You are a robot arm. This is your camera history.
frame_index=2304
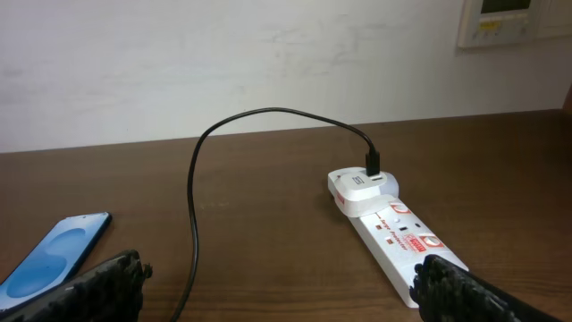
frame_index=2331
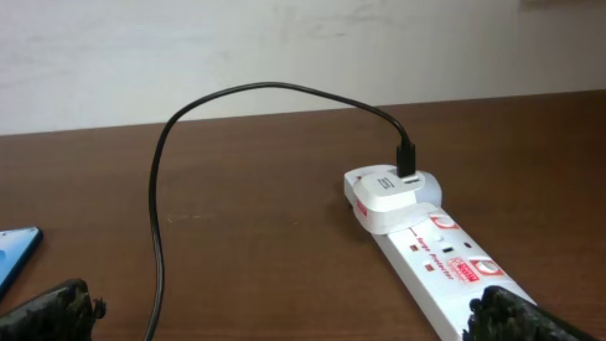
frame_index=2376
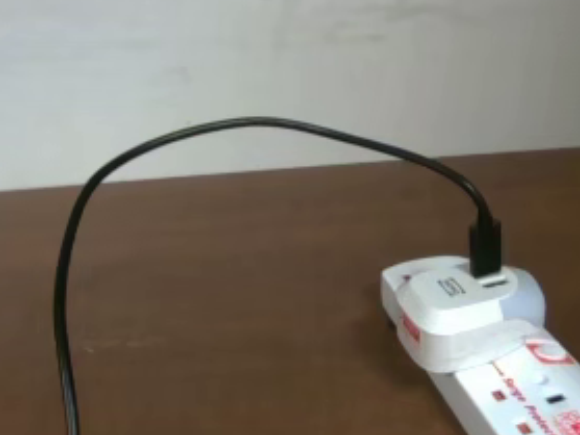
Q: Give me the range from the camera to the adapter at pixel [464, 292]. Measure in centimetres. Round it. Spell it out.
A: Thirty-two centimetres
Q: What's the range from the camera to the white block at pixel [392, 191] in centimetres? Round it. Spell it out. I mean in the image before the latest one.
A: Thirty-two centimetres
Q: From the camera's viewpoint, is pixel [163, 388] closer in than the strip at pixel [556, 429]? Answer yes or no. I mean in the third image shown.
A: No
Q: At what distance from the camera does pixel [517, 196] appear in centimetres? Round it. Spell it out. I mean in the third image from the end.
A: Thirty-six centimetres
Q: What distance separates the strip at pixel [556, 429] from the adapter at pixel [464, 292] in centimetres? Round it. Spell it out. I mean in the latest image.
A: Seven centimetres
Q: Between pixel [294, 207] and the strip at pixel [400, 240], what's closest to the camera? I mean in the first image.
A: The strip at pixel [400, 240]
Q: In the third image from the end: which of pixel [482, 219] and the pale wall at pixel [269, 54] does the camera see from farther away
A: The pale wall at pixel [269, 54]
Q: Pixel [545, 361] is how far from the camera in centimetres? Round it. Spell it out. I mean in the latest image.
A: Thirty-three centimetres
